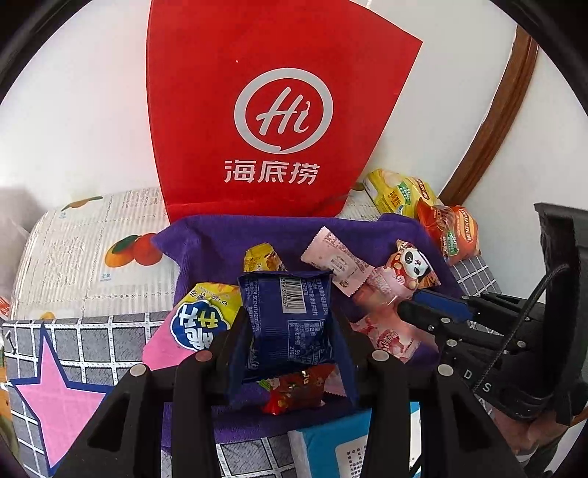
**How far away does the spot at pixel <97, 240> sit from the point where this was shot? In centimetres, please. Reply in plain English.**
The range from the camera to the spot at pixel <97, 240> is 21.6 cm.

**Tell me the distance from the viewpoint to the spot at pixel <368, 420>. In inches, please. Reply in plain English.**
The camera is separated from the spot at pixel <368, 420> by 4.9 in.

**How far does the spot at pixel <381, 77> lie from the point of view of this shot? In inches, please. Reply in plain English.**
Relative to the camera, the spot at pixel <381, 77> sits at a depth of 5.6 in.

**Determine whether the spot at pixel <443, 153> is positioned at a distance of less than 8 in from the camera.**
no

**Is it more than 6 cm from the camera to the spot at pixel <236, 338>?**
yes

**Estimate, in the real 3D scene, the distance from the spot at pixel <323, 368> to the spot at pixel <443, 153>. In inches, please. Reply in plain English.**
The segment joining the spot at pixel <323, 368> and the spot at pixel <443, 153> has a length of 22.1 in.

